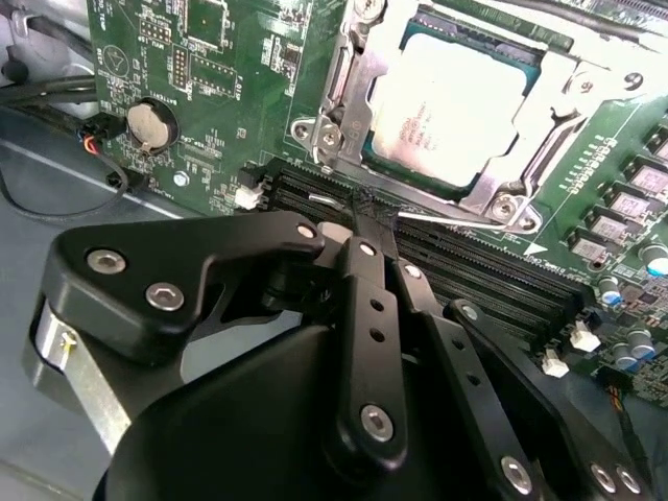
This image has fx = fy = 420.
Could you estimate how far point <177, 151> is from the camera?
0.189 m
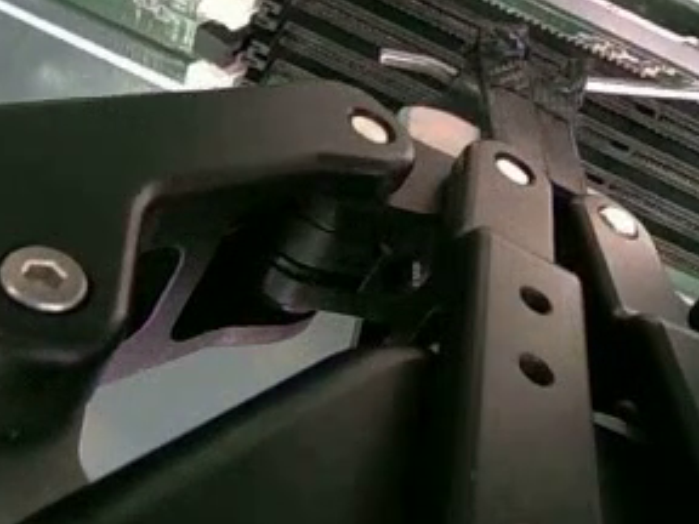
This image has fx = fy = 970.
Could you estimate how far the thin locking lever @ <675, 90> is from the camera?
0.169 m
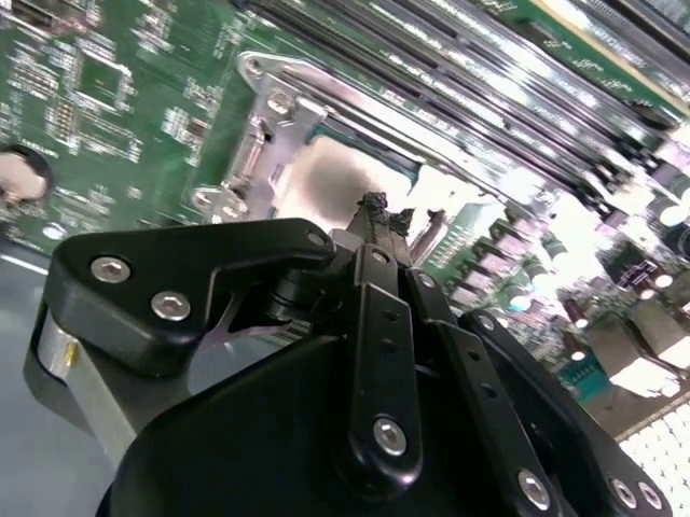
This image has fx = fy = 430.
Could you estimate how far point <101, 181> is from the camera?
0.167 m
